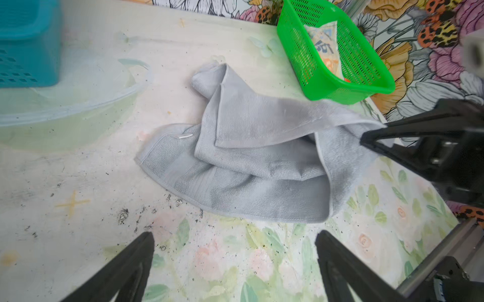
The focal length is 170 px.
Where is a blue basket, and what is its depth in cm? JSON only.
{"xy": [36, 25], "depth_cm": 18.4}
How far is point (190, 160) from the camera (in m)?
0.28
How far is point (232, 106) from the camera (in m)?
0.30
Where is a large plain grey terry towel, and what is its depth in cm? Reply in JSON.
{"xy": [244, 164], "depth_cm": 26.9}
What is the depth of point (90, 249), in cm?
19.9
